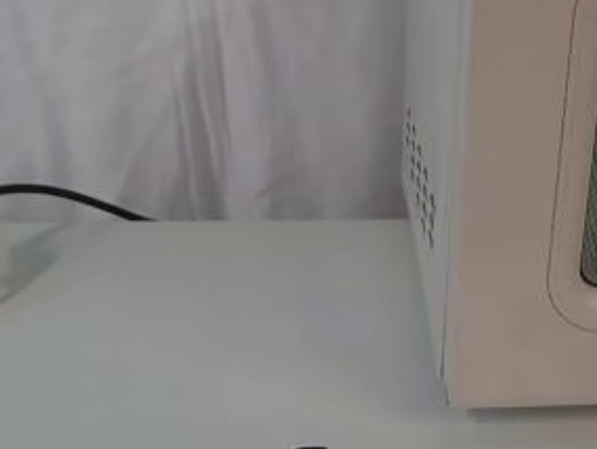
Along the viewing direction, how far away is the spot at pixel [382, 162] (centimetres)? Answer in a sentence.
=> The distance between the lens and the spot at pixel [382, 162] is 66.0 cm.
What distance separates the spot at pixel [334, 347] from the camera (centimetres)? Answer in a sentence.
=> The z-distance from the camera to the spot at pixel [334, 347] is 44.5 cm.
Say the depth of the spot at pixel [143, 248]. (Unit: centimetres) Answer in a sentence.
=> The estimated depth of the spot at pixel [143, 248] from the camera is 57.2 cm.
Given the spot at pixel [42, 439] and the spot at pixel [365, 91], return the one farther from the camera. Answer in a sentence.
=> Comparing the spot at pixel [365, 91] and the spot at pixel [42, 439], the more distant object is the spot at pixel [365, 91].
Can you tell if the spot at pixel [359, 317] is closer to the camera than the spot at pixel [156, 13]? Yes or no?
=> yes
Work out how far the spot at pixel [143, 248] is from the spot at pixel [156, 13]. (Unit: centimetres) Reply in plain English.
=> Straight-line distance, the spot at pixel [143, 248] to the spot at pixel [156, 13]: 17.7 cm.
